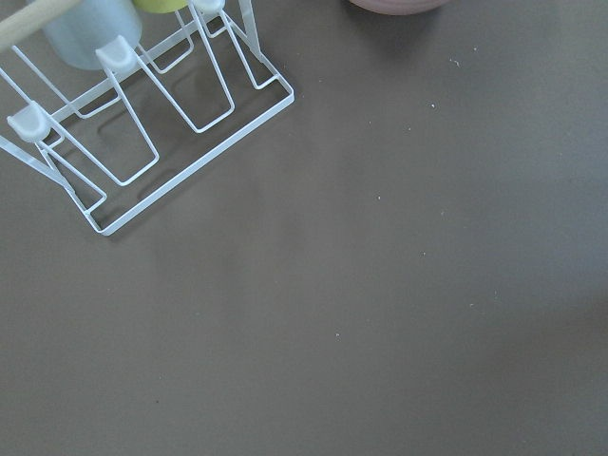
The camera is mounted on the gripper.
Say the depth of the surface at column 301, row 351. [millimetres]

The surface at column 301, row 351 sits about 385 mm away.

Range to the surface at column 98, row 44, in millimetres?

About 337 mm.

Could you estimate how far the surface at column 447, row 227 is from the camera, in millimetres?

The camera is 409 mm from the surface at column 447, row 227.

